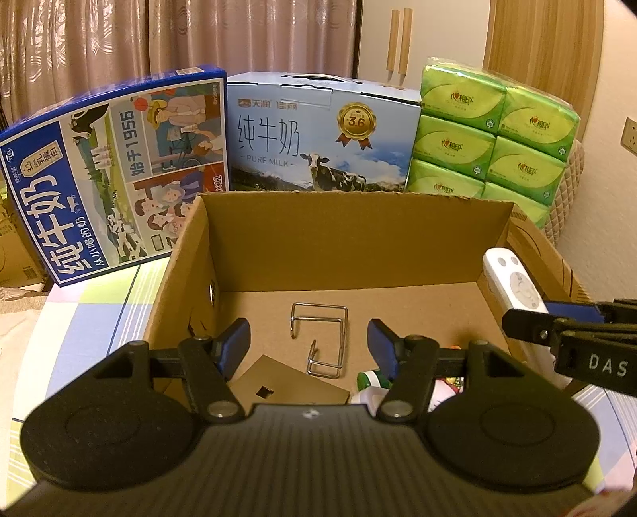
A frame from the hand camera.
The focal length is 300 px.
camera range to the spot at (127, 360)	3.1 in
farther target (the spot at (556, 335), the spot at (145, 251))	the spot at (145, 251)
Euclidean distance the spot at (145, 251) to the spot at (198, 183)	4.6 in
